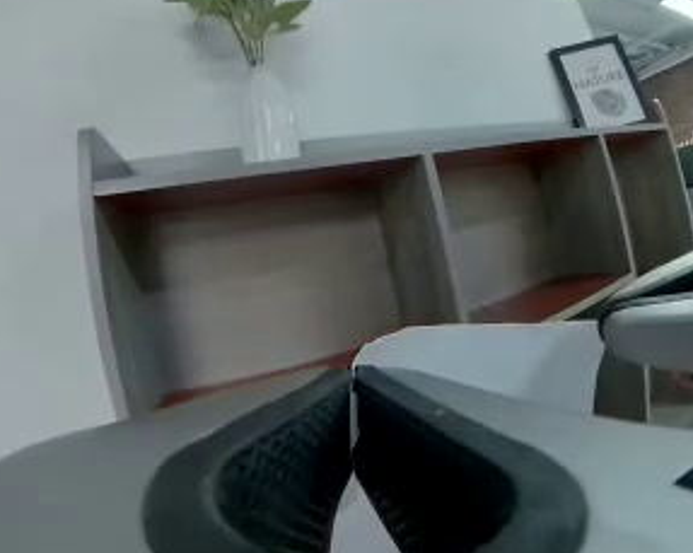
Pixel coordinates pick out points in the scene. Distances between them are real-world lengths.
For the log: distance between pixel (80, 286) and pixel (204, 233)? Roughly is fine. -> 16 cm.
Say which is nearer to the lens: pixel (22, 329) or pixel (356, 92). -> Pixel (22, 329).
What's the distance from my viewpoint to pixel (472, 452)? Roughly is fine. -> 7 cm.
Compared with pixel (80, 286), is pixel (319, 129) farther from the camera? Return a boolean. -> True
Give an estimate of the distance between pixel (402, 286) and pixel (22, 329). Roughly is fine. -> 47 cm.
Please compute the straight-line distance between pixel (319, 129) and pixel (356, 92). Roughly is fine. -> 8 cm.
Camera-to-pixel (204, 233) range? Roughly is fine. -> 41 cm.
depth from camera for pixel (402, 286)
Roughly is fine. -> 47 cm.
